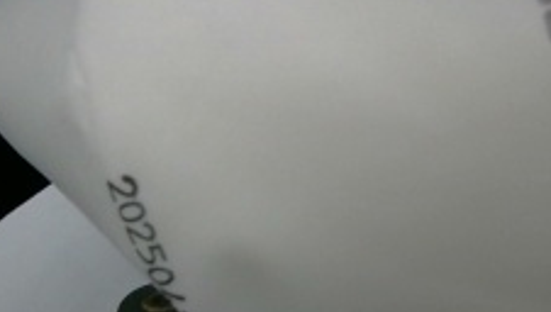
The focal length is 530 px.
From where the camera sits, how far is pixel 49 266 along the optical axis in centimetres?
29.5

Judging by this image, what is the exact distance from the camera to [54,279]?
285 millimetres

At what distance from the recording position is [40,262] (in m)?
0.304

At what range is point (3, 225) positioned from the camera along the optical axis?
355 millimetres

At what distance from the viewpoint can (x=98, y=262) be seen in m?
0.278
